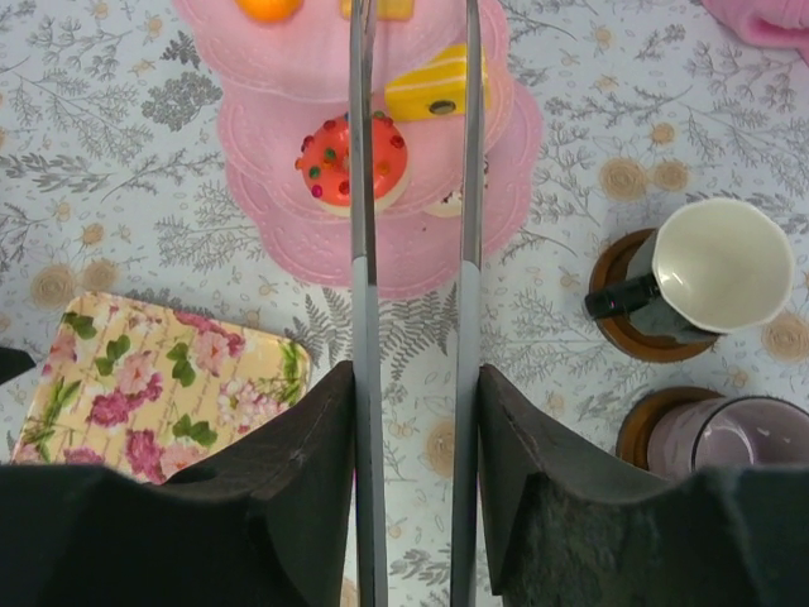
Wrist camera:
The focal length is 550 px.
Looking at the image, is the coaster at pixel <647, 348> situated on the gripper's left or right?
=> The coaster at pixel <647, 348>? right.
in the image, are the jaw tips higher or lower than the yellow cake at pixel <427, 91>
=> In the image, the jaw tips appear lower than the yellow cake at pixel <427, 91>.
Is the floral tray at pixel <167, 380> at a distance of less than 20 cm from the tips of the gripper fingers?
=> No
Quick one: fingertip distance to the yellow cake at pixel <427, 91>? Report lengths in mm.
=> 237 mm, roughly.
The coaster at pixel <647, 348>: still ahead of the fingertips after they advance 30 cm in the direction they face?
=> No
